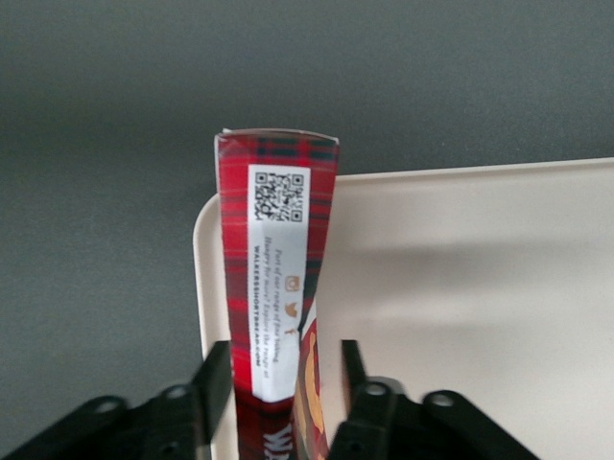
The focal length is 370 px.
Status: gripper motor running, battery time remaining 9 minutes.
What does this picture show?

A red tartan Walkers shortbread box stands between two black gripper fingers, over a cream tray on a dark grey surface.

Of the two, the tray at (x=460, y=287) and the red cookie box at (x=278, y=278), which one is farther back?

As for the tray at (x=460, y=287) and the red cookie box at (x=278, y=278), the farther away is the tray.

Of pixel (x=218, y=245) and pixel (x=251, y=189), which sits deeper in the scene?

Given pixel (x=218, y=245) and pixel (x=251, y=189), the farther one from the lens is pixel (x=218, y=245).

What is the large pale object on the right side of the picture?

a cream-coloured tray

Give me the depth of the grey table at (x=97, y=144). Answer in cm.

As far as I can tell, the grey table at (x=97, y=144) is 22.5 cm from the camera.

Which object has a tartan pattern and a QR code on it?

a red shortbread box

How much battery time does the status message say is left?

The status message says 9 minutes of battery time are left.

